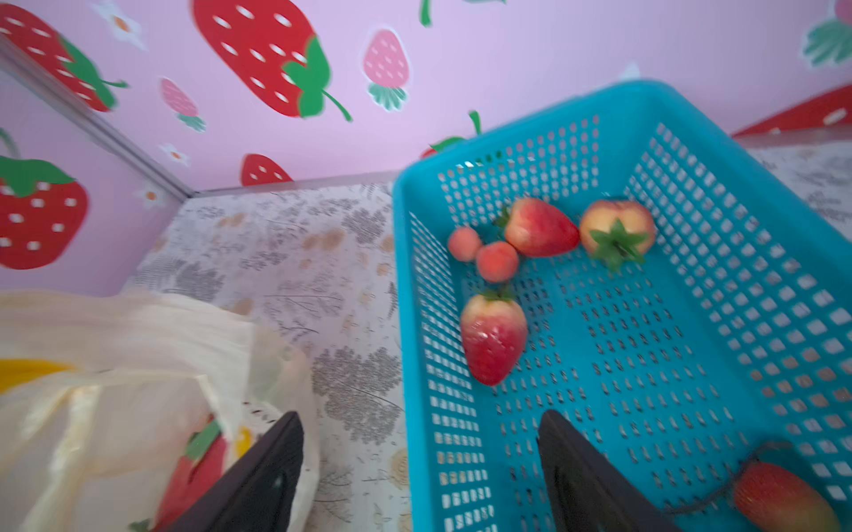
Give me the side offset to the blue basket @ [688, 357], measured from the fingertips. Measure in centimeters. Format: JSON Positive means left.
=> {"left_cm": -21.9}
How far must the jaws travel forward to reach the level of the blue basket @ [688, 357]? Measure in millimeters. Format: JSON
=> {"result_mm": 118}
